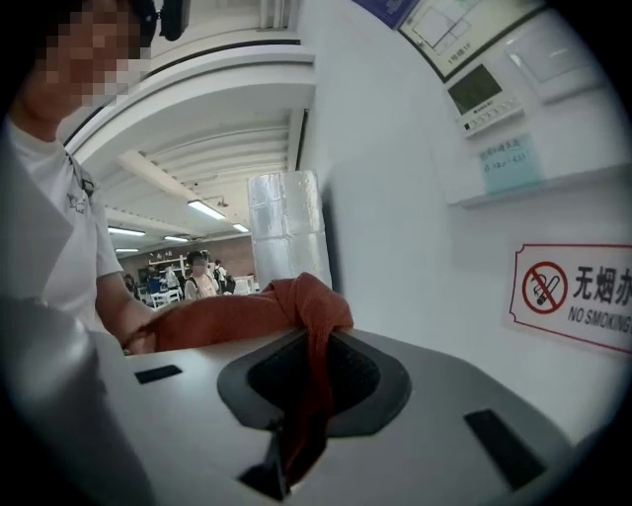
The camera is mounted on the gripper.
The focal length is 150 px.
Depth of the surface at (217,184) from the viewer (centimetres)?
220.0 cm.
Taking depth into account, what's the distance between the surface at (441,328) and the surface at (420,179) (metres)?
0.303 m.
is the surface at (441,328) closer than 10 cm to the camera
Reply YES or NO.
NO.
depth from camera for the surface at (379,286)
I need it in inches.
17.1 in.
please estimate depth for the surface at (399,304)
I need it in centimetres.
35.3 cm.
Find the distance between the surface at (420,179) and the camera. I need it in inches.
9.8 in.
